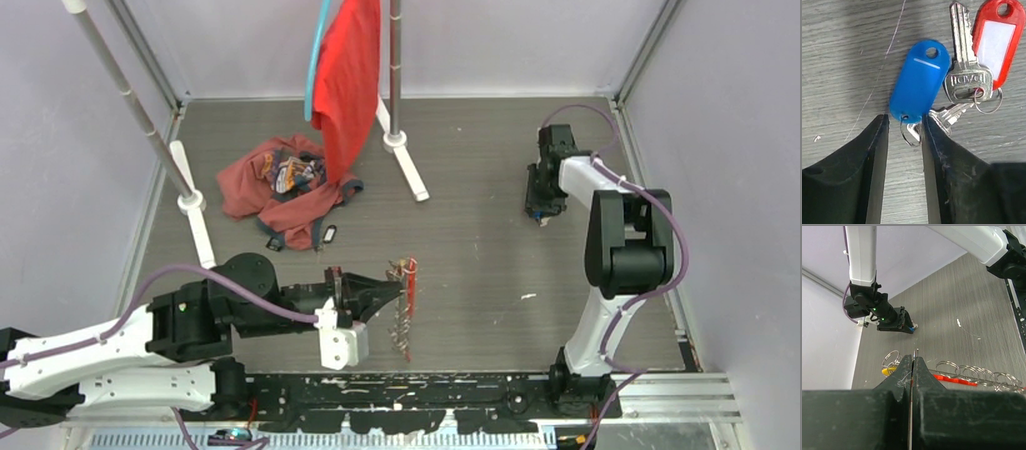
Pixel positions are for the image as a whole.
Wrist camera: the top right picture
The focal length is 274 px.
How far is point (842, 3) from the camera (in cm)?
12.5
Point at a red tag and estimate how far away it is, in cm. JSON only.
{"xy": [999, 39], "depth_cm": 13.0}
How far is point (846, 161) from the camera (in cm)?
8.3
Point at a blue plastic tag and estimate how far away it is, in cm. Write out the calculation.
Position in the image: (919, 81)
Opposite edges: (899, 73), (939, 90)
Size in the image = sqrt((939 - 899)^2 + (90 - 73)^2) = 43 px
Actual size ≈ 2.2 cm
Distance from the camera = focal length * actual size / size in the image = 274 * 2.2 / 43 = 14.0 cm
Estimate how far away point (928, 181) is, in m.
0.104
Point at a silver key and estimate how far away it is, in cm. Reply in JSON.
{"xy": [965, 67], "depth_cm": 13.8}
